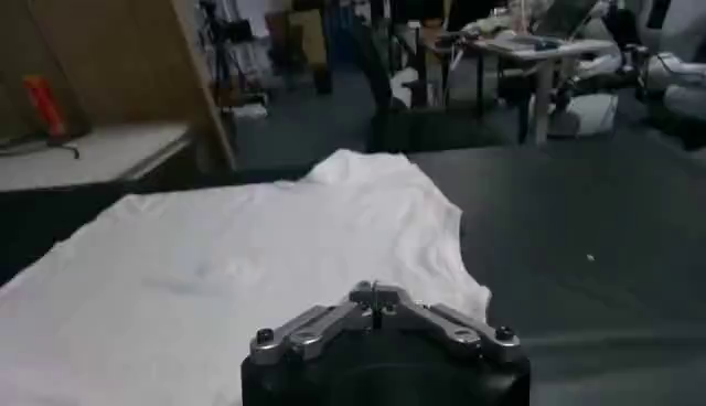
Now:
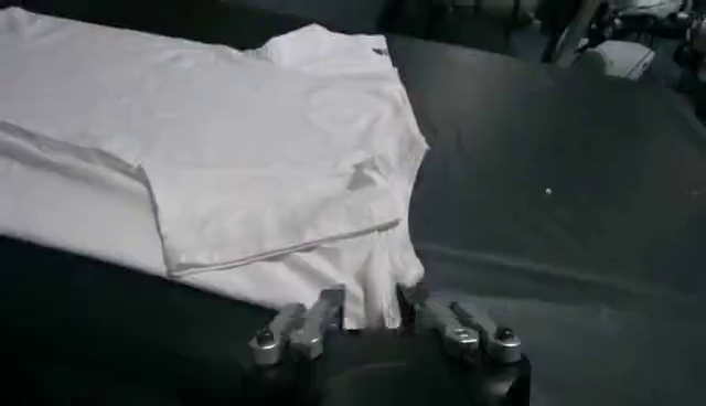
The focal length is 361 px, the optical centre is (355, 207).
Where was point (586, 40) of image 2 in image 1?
[553, 105]
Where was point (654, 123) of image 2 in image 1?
[652, 167]
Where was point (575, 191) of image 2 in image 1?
[612, 250]
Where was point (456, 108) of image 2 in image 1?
[473, 204]
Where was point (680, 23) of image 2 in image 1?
[629, 75]
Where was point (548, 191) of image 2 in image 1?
[590, 257]
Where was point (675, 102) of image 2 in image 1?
[661, 144]
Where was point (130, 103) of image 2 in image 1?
[197, 276]
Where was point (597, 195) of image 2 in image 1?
[635, 249]
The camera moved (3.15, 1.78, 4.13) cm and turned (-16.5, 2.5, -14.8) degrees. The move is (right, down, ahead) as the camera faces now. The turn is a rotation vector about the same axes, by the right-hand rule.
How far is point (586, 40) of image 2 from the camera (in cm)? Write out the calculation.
In image 1: (553, 105)
Lens distortion: small
Without the rotation = (553, 105) rotated by (16.5, -2.5, 14.8) degrees = (588, 46)
Disparity in y = 46 - 40 = 6 px, too small to triangulate
Depth by eye ~ 164.8 cm
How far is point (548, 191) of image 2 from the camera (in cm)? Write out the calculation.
In image 1: (590, 257)
Lens distortion: small
Without the rotation = (590, 257) rotated by (16.5, -2.5, 14.8) degrees = (557, 208)
Disparity in y = 208 - 191 = 17 px
Pixels from centre = 208 - 207 = 1 px
Depth = (focal length * move down - pixels from centre * move ahead) / disparity = (361 * 1.78 - 1 * 4.13) / 17 = (642.58 - 4.13) / 17 = 638.45 / 17 = 37.6 cm
